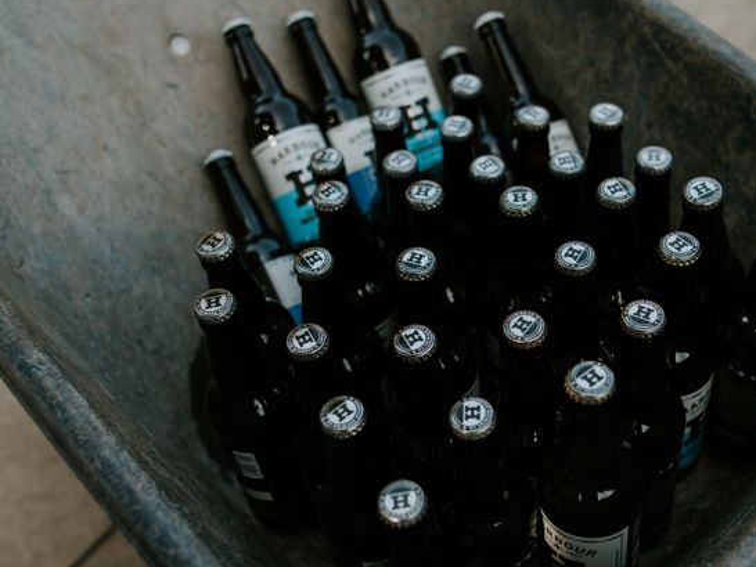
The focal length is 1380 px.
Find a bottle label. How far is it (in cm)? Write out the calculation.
Location: (291, 179)
Endpoints: (287, 130), (298, 245)
Size in pixels = sqrt((298 - 287)**2 + (245 - 130)**2) = 116 px
True size ~ 9.0 cm
Distance = focal length * true size / size in pixels = 1380 * 9.0 / 116 = 107.1 cm
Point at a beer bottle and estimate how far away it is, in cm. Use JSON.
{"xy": [591, 494], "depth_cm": 90.4}
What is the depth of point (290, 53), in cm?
115.4
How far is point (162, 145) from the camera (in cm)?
108.0
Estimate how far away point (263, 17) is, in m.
1.14
